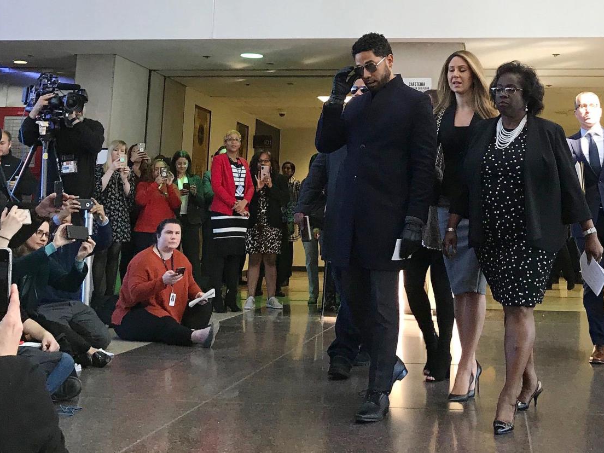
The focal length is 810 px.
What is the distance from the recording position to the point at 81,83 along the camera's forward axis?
922 cm

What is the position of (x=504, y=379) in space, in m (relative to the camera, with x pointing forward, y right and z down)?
(4.49, 1.12, 0.85)

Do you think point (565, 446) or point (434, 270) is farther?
point (434, 270)

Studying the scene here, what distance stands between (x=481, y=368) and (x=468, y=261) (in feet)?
2.99

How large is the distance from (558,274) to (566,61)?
17.3 feet

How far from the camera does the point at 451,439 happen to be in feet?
10.3

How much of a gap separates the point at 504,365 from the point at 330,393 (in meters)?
1.55

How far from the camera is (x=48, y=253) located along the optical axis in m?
3.84

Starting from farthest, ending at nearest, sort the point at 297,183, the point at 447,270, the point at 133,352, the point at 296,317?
the point at 297,183, the point at 296,317, the point at 133,352, the point at 447,270

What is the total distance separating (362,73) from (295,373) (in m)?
1.84

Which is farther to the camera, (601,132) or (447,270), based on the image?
(601,132)

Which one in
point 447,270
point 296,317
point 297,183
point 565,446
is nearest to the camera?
point 565,446

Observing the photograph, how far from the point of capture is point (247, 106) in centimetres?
1334

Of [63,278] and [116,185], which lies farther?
[116,185]

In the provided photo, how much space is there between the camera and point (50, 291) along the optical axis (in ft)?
16.2

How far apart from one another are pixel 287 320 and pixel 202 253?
1.72m

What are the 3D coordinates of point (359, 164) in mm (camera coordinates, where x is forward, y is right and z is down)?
(3561, 254, -271)

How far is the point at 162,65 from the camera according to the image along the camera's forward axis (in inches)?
386

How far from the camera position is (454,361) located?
16.8 ft

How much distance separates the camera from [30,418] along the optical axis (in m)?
1.36

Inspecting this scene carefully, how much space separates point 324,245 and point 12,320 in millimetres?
2371

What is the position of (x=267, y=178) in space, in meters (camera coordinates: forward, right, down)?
(8.54, -0.37, -0.51)

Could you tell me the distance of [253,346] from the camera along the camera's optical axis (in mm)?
5626
